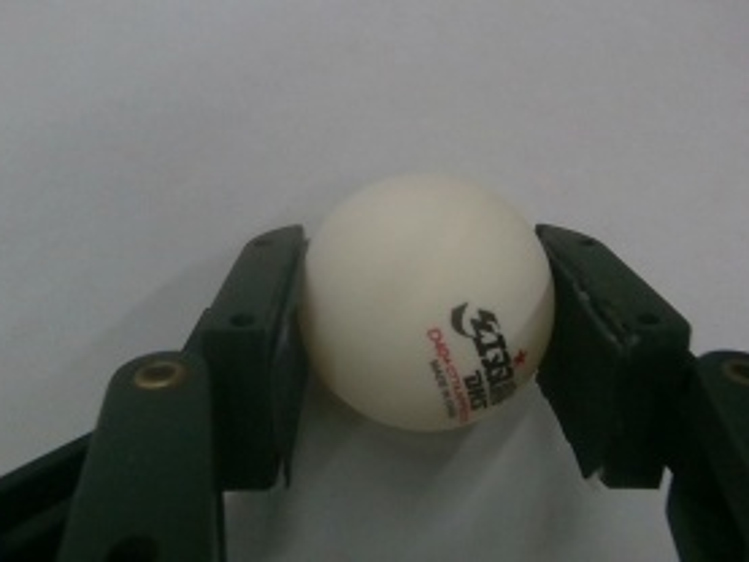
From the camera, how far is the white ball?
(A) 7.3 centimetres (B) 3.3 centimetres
A

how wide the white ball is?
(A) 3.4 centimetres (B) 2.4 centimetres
A

